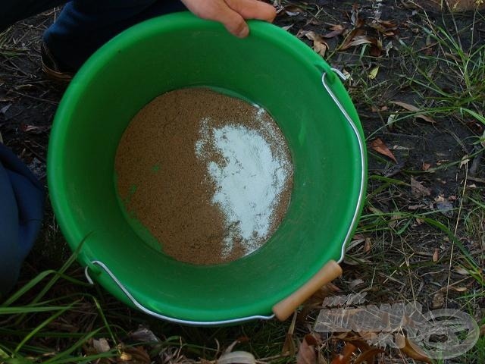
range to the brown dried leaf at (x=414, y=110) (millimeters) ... 1008
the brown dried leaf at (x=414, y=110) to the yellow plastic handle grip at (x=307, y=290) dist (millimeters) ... 324
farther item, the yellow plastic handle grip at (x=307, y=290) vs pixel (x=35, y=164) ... pixel (x=35, y=164)
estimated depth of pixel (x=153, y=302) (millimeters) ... 808
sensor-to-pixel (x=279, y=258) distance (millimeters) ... 911
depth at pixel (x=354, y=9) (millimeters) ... 1052
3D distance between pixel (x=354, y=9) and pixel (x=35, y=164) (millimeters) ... 445
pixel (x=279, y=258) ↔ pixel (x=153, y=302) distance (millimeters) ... 168
